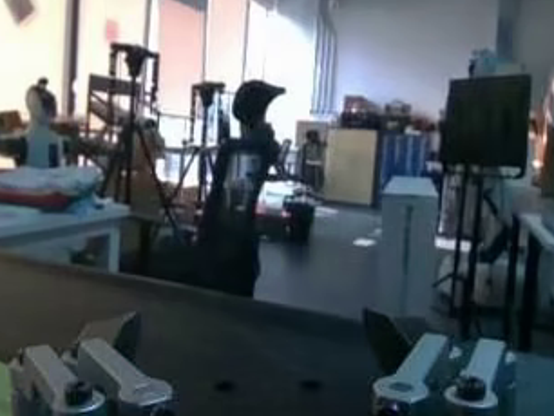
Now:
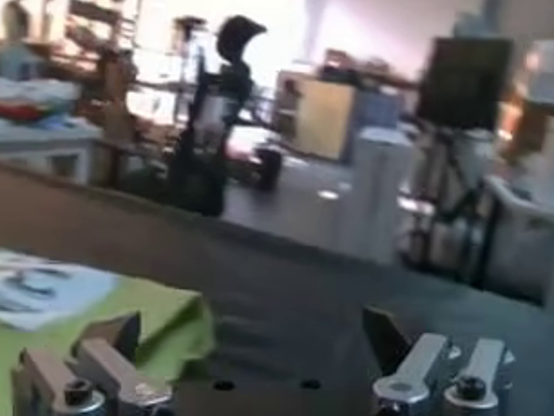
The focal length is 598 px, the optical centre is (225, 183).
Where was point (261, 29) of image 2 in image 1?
[280, 91]
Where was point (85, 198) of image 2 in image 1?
[113, 286]
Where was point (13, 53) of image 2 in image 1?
[41, 135]
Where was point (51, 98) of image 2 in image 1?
[78, 184]
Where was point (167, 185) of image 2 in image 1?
[199, 248]
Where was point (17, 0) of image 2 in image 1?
[40, 85]
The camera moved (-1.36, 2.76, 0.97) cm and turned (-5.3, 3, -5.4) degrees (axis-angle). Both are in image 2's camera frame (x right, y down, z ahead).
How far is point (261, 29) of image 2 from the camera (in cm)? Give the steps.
Same point in image 1: (280, 91)
Lens distortion: small
Corrected for the turn = (280, 91) rotated by (5.3, -3, 5.4) degrees = (260, 38)
Disparity in y = 38 − 29 = 9 px, too small to triangulate
Depth ≈ 218.5 cm
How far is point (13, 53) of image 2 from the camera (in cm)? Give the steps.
Same point in image 1: (41, 135)
Lens distortion: small
Corrected for the turn = (41, 135) rotated by (5.3, -3, 5.4) degrees = (12, 58)
Disparity in y = 58 − 53 = 5 px, too small to triangulate
Depth ≈ 312.4 cm
